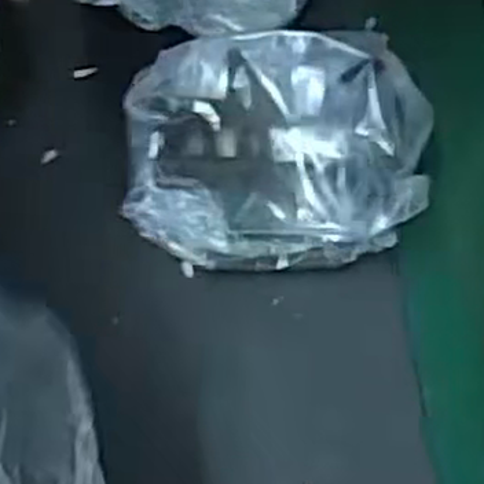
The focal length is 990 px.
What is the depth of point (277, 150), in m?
0.250
